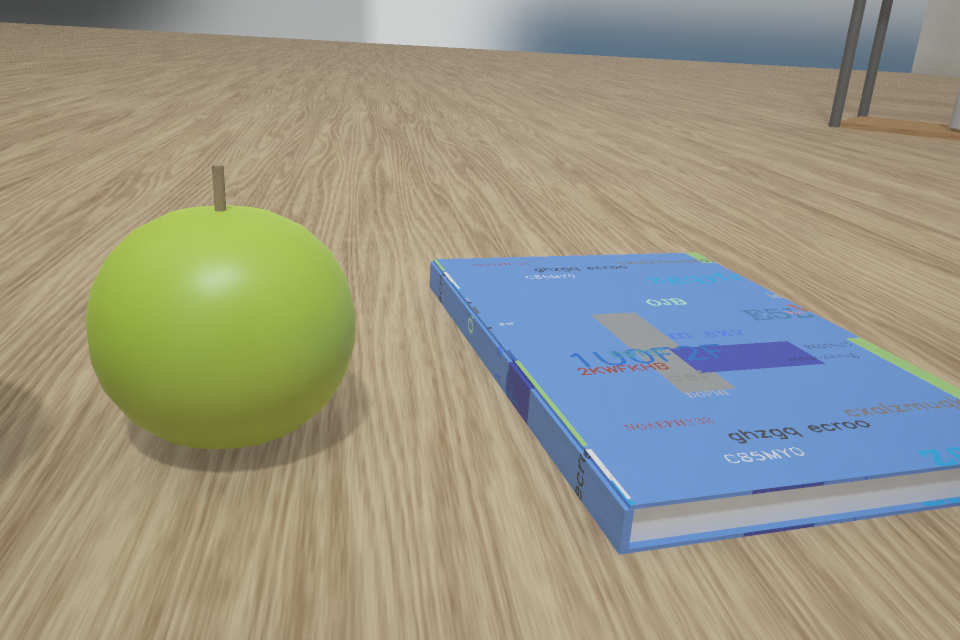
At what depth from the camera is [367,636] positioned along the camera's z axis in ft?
0.433

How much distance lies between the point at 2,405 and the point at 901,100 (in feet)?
6.472

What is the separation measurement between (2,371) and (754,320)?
0.229 metres

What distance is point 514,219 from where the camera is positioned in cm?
43.1

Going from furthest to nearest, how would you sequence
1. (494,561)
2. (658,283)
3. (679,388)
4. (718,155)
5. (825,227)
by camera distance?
(718,155) > (825,227) > (658,283) > (679,388) > (494,561)

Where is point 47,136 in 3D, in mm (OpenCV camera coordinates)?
(-338, -143, 611)

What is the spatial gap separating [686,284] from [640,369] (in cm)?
8.9

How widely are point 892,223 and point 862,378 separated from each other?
30.7 centimetres

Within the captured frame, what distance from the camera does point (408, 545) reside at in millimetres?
156

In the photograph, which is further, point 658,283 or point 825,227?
point 825,227

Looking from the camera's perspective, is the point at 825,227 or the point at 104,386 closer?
the point at 104,386

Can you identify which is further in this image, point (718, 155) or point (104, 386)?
point (718, 155)

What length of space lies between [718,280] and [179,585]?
22.6cm

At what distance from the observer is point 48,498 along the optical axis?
164 millimetres

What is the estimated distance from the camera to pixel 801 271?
1.193ft

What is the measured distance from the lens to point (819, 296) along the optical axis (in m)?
0.328

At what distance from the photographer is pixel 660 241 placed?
403 millimetres

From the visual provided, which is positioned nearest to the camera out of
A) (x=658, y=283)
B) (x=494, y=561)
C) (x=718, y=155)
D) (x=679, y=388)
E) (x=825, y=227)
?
(x=494, y=561)

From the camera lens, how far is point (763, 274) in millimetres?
355

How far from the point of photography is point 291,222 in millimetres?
183

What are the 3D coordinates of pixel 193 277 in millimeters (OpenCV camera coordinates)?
(-58, -9, 158)

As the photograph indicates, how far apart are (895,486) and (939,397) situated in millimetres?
49

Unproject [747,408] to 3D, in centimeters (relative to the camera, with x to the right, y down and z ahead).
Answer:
(6.7, 2.2, 19.7)
